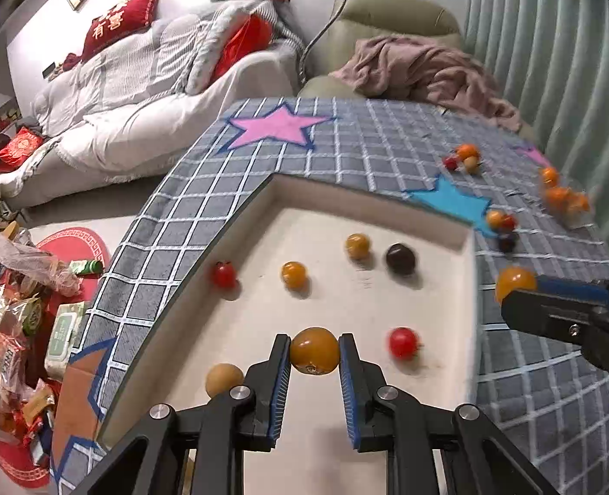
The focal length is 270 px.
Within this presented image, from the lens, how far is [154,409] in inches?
2.42

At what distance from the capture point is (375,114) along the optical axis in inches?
18.87

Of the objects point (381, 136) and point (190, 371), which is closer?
point (190, 371)

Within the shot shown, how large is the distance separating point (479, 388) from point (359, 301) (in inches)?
4.73

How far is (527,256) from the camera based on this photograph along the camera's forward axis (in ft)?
0.755

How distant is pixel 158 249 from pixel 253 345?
0.154 m

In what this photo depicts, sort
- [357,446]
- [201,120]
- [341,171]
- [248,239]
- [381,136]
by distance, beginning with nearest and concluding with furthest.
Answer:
[357,446], [248,239], [341,171], [381,136], [201,120]

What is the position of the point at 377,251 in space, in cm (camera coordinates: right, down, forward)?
(6.6, 0.3, 23.5)

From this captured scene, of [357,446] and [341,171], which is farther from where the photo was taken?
[341,171]

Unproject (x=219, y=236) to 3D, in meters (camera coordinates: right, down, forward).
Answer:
(-0.071, -0.010, 0.215)

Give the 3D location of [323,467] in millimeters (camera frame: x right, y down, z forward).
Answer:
(10, 133, 122)

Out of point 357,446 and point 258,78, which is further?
point 258,78

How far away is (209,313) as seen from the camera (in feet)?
0.654

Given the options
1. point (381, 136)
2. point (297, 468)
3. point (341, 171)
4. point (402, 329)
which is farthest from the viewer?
point (381, 136)

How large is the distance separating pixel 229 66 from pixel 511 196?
106.7 cm

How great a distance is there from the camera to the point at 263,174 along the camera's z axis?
0.332 meters

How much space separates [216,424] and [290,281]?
147 mm

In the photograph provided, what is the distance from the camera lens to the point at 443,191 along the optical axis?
306mm

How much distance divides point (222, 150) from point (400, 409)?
1.343 feet

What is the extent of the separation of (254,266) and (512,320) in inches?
7.72

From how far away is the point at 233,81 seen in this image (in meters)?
0.773

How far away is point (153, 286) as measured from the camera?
0.221 meters

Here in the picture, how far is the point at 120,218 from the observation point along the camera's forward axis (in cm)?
116.1
